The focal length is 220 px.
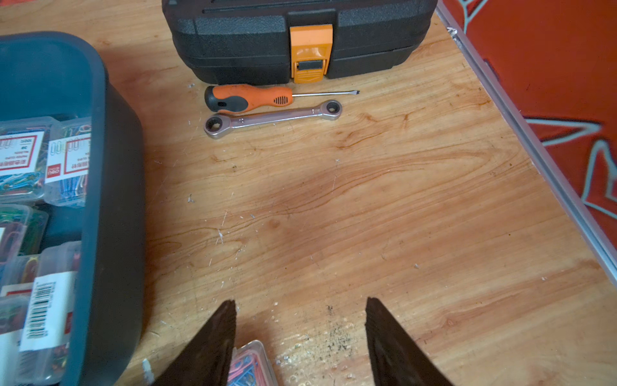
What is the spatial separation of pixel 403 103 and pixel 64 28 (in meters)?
0.40

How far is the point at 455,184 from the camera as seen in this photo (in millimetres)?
208

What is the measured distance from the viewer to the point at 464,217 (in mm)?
199

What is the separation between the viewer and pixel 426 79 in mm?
245

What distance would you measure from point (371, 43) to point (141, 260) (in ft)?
0.85

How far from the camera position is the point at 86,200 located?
0.12m

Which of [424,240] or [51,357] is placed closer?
[51,357]

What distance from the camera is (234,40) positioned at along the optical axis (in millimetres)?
181

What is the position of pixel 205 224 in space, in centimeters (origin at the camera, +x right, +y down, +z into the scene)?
(-8.6, 2.9, 19.2)

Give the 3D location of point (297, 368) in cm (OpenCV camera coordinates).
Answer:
(-0.4, 12.6, 16.2)

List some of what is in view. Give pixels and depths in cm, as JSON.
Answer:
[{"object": "screwdriver", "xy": [248, 99], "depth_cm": 20.8}, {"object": "wrench", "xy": [272, 118], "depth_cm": 21.9}]

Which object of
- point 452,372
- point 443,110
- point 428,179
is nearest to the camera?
point 452,372

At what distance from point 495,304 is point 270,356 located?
186mm

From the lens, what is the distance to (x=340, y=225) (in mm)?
194

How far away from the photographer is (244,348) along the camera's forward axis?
0.15 metres

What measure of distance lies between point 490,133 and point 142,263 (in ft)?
1.12

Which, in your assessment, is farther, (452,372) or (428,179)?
(428,179)

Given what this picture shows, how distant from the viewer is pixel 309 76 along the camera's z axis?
22.2 centimetres
